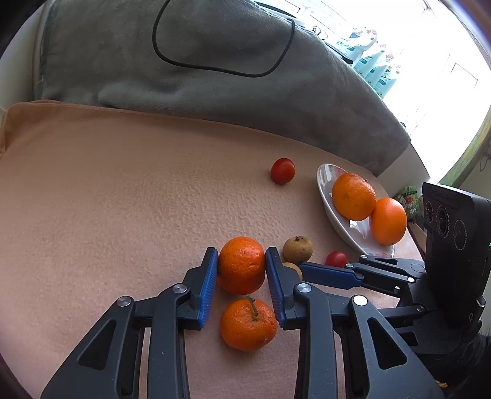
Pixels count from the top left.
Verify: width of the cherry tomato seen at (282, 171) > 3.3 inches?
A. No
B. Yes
A. No
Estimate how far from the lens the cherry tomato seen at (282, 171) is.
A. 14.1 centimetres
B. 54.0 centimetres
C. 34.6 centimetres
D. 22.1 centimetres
D. 22.1 centimetres
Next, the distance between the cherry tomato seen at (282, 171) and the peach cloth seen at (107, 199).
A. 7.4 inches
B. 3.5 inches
A. 7.4 inches
